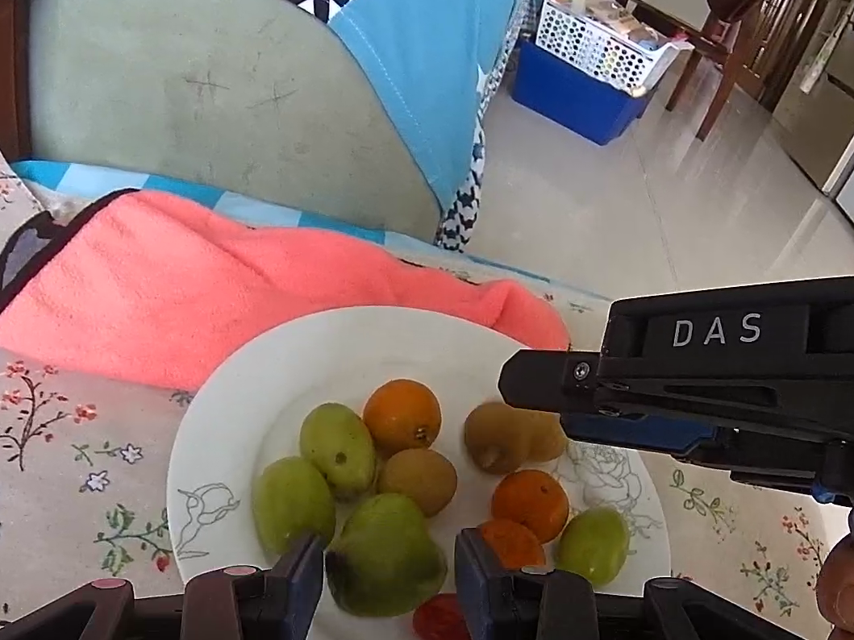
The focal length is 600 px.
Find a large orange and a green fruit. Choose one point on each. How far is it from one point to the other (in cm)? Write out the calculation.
Large orange: at (533, 499), depth ≈ 21.7 cm
Green fruit: at (291, 492), depth ≈ 19.5 cm
Offset in the image plane ≈ 8.5 cm
Depth offset = 21.7 - 19.5 = 2.2 cm
Distance = √(offset in the image plane² + depth offset²) = √(8.5² + 2.2²) = 8.8 cm
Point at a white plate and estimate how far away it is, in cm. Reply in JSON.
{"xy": [241, 422], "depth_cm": 22.7}
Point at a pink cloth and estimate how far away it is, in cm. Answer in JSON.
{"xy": [160, 284], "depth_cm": 25.2}
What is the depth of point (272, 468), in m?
0.202
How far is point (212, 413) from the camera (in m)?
0.222
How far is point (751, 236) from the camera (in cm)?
146.5
